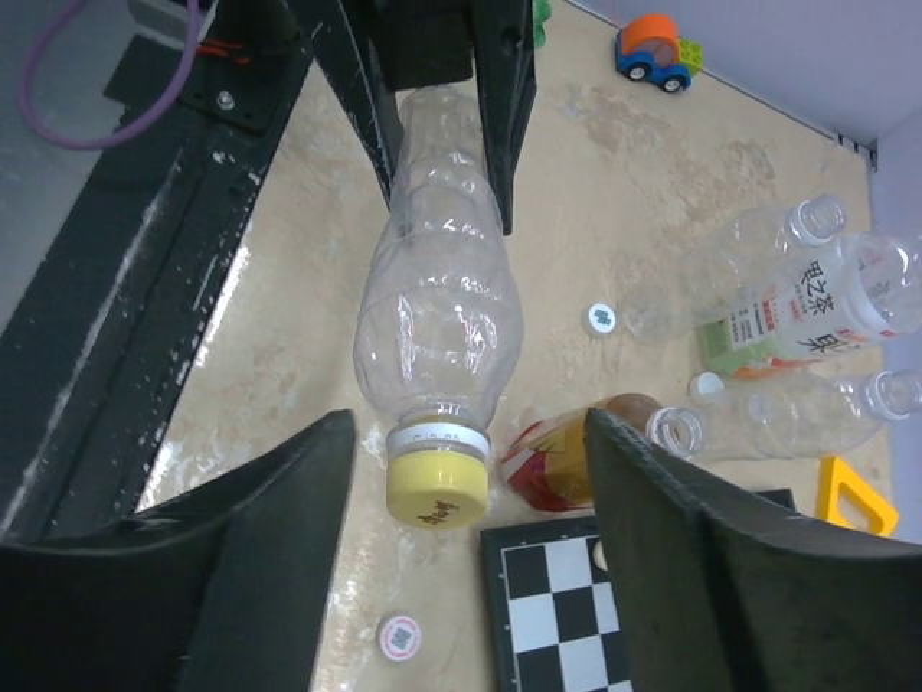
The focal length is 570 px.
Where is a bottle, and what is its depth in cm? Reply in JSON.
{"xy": [440, 330], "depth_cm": 17.7}
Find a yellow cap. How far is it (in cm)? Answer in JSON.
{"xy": [437, 489], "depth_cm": 15.4}
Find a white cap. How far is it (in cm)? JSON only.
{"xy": [398, 633], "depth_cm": 39.0}
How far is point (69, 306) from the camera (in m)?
0.38
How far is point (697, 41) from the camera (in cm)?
72.3
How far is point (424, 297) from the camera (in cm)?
18.2
